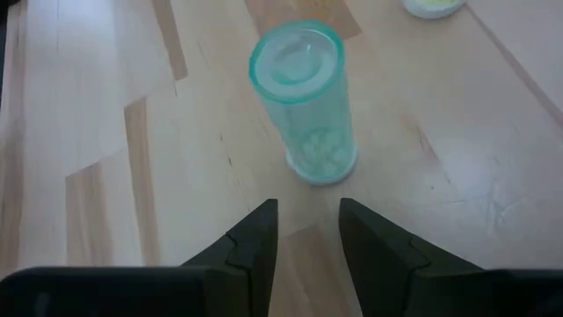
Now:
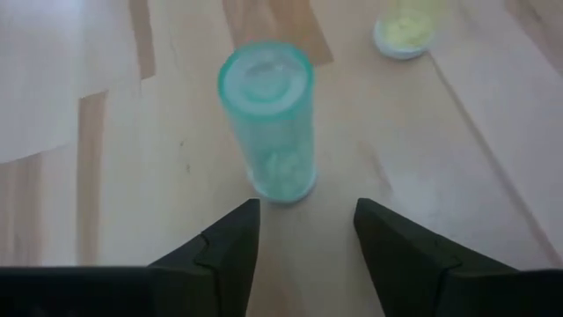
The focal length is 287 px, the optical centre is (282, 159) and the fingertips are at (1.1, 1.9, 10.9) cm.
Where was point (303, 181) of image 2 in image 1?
[345, 160]
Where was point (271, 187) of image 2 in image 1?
[312, 169]
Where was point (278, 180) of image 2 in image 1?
[318, 161]
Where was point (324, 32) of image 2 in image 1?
[348, 3]
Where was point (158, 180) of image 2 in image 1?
[204, 175]
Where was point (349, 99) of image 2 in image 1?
[383, 69]
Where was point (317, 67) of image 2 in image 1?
[346, 40]
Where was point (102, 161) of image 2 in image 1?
[151, 163]
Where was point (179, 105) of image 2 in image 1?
[214, 101]
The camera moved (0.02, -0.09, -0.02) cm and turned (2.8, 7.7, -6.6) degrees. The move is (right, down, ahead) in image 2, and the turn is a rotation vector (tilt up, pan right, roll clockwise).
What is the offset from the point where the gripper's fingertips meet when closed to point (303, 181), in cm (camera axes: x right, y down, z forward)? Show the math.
Same point in image 1: (345, 160)
Lens distortion: small
With the camera's turn undone = (345, 160) rotated by (-2.8, -7.7, 6.6) degrees = (304, 179)
Parallax in y = 179 - 181 = -2 px, too small to triangulate
Depth by eye ≈ 10.7 cm
Right of the camera = (x - centre x) · depth / focal length = (303 - 282) · 10.7 / 287 = 0.8 cm
Down from the camera = (y - centre y) · depth / focal length = (181 - 159) · 10.7 / 287 = 0.8 cm
From the fingertips = (right, down, depth) - fingertips = (0.8, 0.8, 10.7) - (1.1, 1.9, 10.9) = (-0.3, -1.1, -0.2) cm
If I closed now, would that point be between the fingertips? maybe
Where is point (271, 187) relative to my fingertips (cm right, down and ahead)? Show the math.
Same point in image 1: (312, 169)
Lens distortion: small
With the camera's turn undone = (312, 169) rotated by (-2.8, -7.7, 6.6) degrees = (271, 184)
Parallax in y = 184 - 187 = -3 px, too small to triangulate
Depth by eye ≈ 10.4 cm
Right of the camera = (x - centre x) · depth / focal length = (271 - 282) · 10.4 / 287 = -0.4 cm
Down from the camera = (y - centre y) · depth / focal length = (187 - 159) · 10.4 / 287 = 1.0 cm
From the fingertips = (right, down, depth) - fingertips = (-0.4, 1.0, 10.4) - (1.1, 1.9, 10.9) = (-1.5, -0.9, -0.5) cm
If I closed now, would that point be between the fingertips? yes
